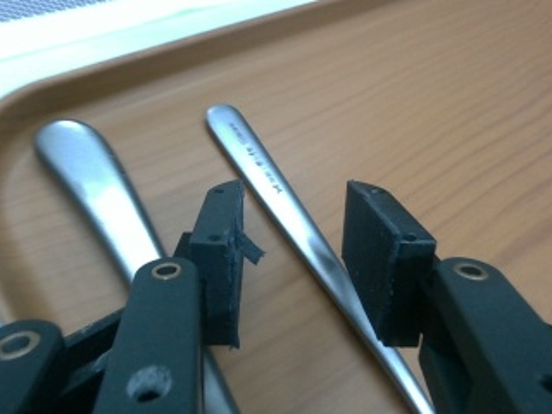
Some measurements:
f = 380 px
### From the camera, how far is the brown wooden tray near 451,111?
6.8 inches

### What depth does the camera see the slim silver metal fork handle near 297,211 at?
4.8 inches

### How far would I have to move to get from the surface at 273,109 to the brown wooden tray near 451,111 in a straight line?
3.4 inches

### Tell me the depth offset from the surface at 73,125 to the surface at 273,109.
1.4 inches

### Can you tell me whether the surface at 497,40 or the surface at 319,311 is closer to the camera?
the surface at 319,311

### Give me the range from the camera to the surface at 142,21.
5.6 inches

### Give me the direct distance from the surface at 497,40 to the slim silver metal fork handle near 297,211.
6.8 inches

